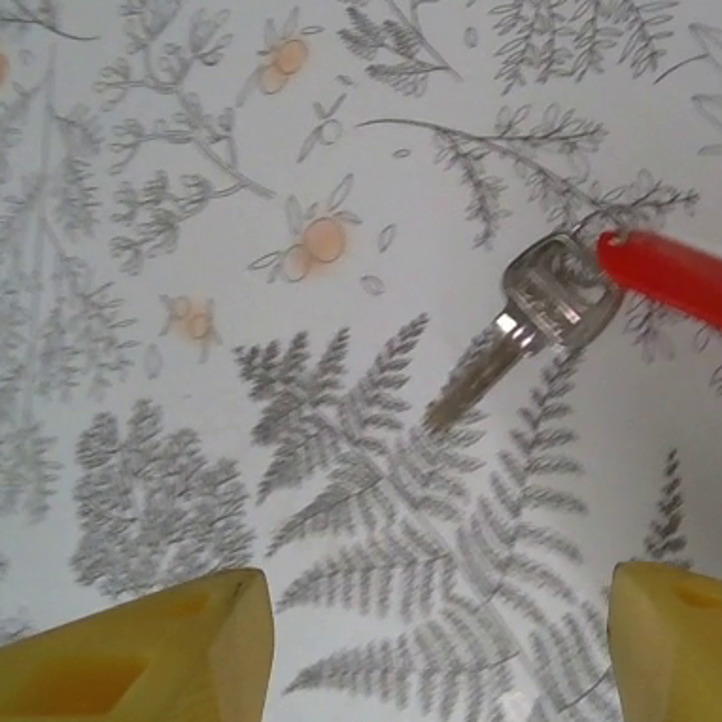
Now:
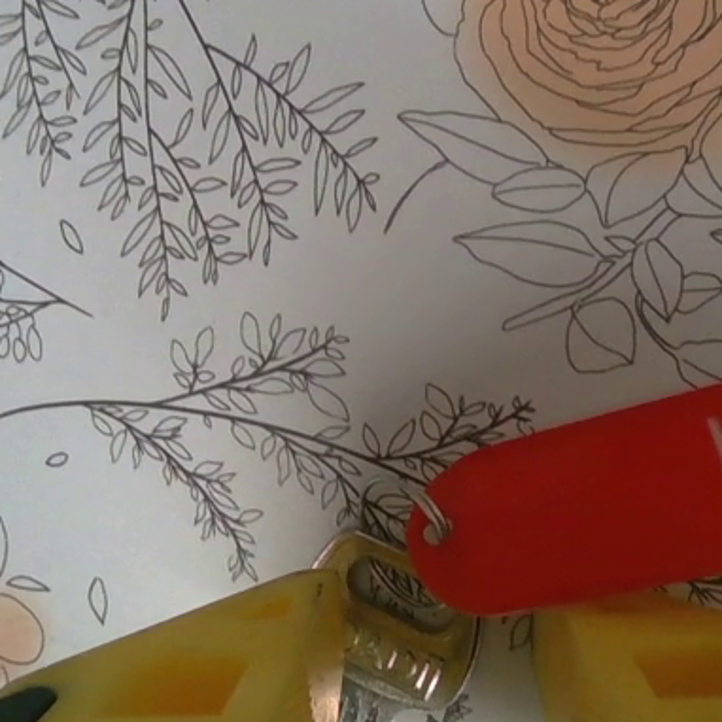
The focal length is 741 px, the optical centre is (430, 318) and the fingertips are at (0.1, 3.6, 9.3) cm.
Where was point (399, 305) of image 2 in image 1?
[645, 123]
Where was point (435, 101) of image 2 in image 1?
[715, 23]
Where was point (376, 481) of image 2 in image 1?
[588, 213]
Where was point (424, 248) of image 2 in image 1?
[673, 97]
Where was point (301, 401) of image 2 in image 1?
[564, 158]
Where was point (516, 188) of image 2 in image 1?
out of view
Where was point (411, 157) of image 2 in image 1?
[688, 48]
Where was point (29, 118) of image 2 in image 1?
out of view
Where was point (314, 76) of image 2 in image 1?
out of view
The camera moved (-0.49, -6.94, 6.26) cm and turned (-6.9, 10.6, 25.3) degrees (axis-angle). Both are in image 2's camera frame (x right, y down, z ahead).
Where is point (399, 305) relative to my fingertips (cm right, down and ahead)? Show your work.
Match in image 1: (645, 123)
Lens distortion: small
With the camera's turn undone = (645, 123) rotated by (6.9, -10.6, -25.3) degrees = (389, -13)
Disparity in y = -13 - 305 = -318 px
Pixels from centre = -13 - 318 = -331 px
Depth = (focal length · move down - pixels from centre · move ahead) / disparity = (741 · (-6.94) - (-331) · 6.26) / (-318) = (-5142.54 - (-2072.06)) / (-318) = -3070.48 / (-318) = 9.7 cm
Right of the camera = (x - centre x) · depth / focal length = (399 - 430) · 9.7 / 741 = -0.4 cm
Down from the camera = (y - centre y) · depth / focal length = (305 - 318) · 9.7 / 741 = -0.2 cm
Offset = (right, down, depth) - fingertips = (-0.4, -0.2, 9.7) - (0.1, 3.6, 9.3) = (-0.5, -3.8, 0.4) cm
Is that point where the fingertips would close? no
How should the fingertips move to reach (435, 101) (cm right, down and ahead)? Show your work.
Match in image 1: (715, 23)
Lens distortion: small
With the camera's turn undone = (715, 23) rotated by (6.9, -10.6, -25.3) degrees = (410, -139)
Disparity in y = -139 - 101 = -240 px
Pixels from centre = -139 - 318 = -457 px
Depth = (focal length · move down - pixels from centre · move ahead) / disparity = (741 · (-6.94) - (-457) · 6.26) / (-240) = (-5142.54 - (-2860.82)) / (-240) = -2281.72 / (-240) = 9.5 cm
Right of the camera = (x - centre x) · depth / focal length = (435 - 430) · 9.5 / 741 = 0.1 cm
Down from the camera = (y - centre y) · depth / focal length = (101 - 318) · 9.5 / 741 = -2.8 cm
Offset = (right, down, depth) - fingertips = (0.1, -2.8, 9.5) - (0.1, 3.6, 9.3) = (0.0, -6.4, 0.2) cm
Is that point where the fingertips would close? no
